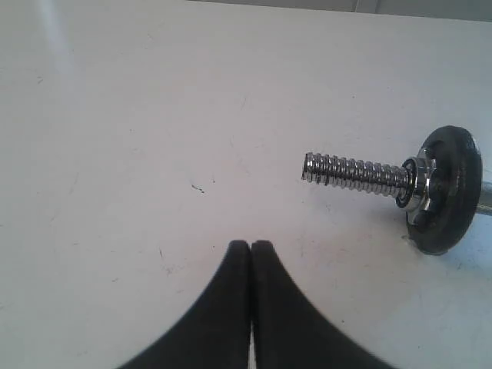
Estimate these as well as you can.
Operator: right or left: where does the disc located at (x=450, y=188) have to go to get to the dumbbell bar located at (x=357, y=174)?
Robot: left
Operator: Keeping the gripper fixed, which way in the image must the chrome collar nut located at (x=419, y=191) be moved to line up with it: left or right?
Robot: left
